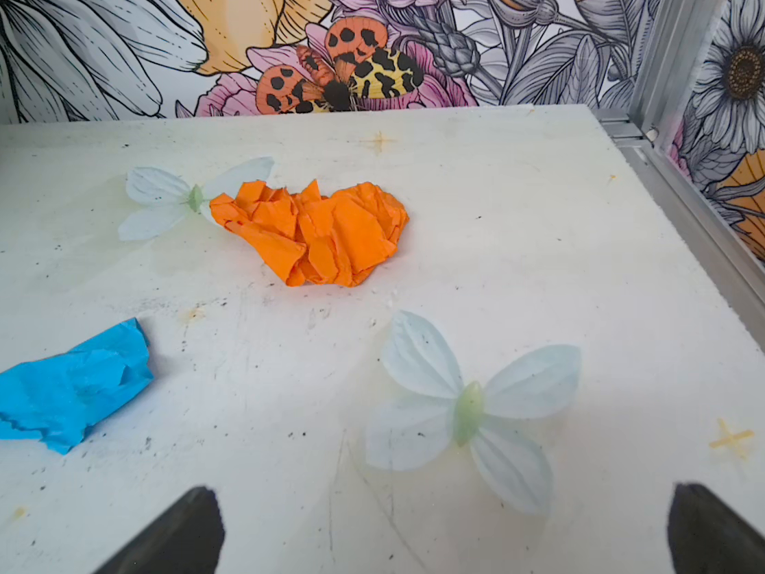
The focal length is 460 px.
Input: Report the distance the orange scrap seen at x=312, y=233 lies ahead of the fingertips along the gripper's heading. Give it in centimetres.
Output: 19.9
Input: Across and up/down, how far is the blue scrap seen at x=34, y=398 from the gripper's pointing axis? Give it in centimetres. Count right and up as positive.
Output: -18.6, -6.4
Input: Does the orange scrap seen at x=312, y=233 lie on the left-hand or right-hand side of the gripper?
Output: left
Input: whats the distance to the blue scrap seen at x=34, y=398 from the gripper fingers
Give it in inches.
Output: 8.7
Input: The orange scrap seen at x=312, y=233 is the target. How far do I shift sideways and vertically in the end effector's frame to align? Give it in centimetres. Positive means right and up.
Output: -8.0, -3.4
